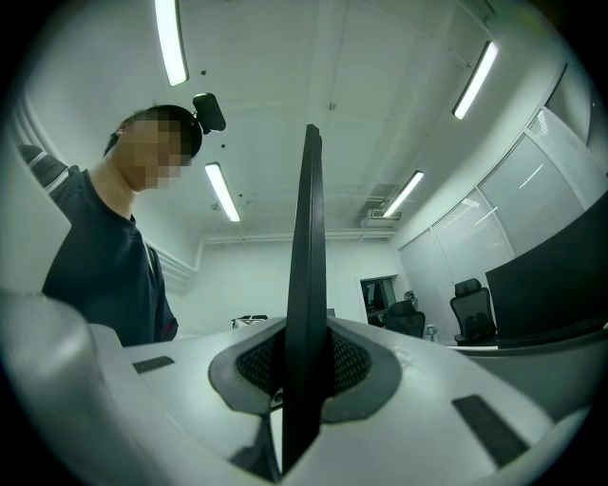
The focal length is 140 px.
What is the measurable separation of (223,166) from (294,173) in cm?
113.8

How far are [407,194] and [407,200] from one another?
2.335 feet

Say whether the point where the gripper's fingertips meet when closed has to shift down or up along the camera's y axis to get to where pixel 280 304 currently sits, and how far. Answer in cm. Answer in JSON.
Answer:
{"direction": "down", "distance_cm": 103.1}

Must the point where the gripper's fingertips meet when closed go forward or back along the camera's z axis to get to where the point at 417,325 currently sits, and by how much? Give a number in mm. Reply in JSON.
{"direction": "forward", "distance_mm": 1085}

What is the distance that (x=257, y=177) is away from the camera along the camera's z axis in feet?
7.189

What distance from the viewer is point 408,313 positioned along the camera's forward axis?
4.410ft

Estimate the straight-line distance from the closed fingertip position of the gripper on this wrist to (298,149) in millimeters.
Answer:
2330

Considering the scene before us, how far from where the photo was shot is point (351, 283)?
2957mm

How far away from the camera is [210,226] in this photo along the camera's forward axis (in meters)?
2.862

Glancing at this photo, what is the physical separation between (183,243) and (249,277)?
5.020ft

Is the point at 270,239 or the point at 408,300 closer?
the point at 408,300

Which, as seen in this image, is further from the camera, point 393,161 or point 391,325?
point 393,161

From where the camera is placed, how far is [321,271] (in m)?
0.100

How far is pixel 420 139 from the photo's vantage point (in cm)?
174.4

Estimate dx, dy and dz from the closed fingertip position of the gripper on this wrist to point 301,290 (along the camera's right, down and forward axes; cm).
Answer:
(0.4, -2.4, -1.6)

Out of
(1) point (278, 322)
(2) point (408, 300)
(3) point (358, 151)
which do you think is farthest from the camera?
(3) point (358, 151)

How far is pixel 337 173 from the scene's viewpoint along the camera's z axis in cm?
231.3

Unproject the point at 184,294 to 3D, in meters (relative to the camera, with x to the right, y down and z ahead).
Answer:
(-2.434, 0.985, 2.279)

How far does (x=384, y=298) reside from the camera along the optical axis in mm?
3183

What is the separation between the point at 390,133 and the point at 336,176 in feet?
3.776

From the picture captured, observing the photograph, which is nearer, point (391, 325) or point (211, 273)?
point (391, 325)

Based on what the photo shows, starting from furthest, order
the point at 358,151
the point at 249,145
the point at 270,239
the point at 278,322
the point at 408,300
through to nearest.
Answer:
the point at 270,239, the point at 358,151, the point at 249,145, the point at 408,300, the point at 278,322

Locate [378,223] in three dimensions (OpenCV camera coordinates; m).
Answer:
(1.719, -0.526, 3.199)

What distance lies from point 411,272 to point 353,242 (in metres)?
1.506

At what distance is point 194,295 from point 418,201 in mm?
4900

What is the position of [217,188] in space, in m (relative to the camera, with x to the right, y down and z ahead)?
(-1.192, -0.763, 1.659)

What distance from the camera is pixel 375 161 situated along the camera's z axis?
2.151 m
